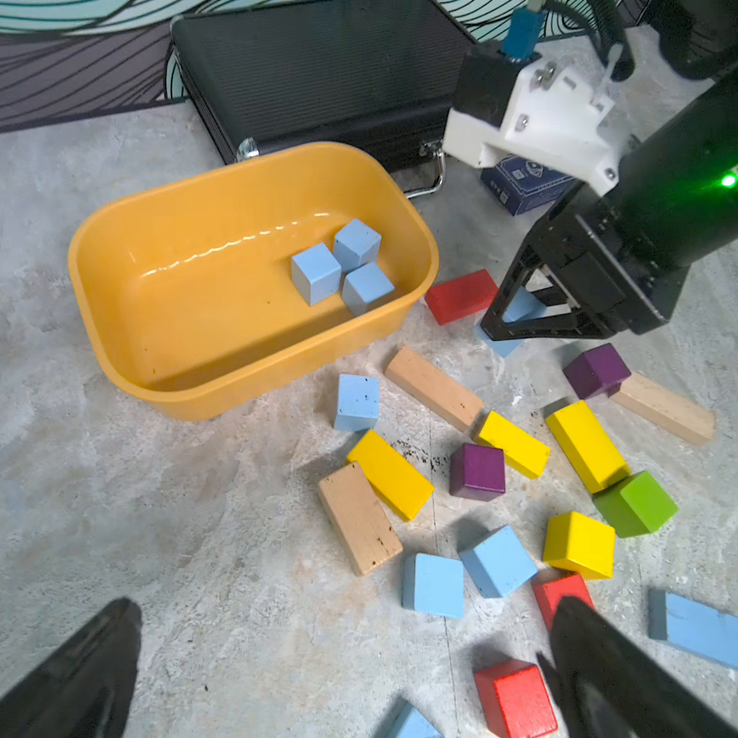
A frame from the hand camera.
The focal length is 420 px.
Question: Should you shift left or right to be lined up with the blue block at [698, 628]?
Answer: Right.

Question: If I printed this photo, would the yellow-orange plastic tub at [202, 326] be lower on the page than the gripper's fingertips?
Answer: No.

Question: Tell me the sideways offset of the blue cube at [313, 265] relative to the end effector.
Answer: Left by 2.5 cm.

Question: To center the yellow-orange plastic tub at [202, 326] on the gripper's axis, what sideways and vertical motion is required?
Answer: Left by 11.5 cm / down by 3.1 cm.

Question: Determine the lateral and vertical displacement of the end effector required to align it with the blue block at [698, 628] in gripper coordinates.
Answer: Right by 22.7 cm / down by 16.7 cm.

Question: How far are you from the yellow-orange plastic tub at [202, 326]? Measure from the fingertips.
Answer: 28.0 cm.

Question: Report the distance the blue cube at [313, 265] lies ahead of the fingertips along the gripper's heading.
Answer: 27.3 cm.

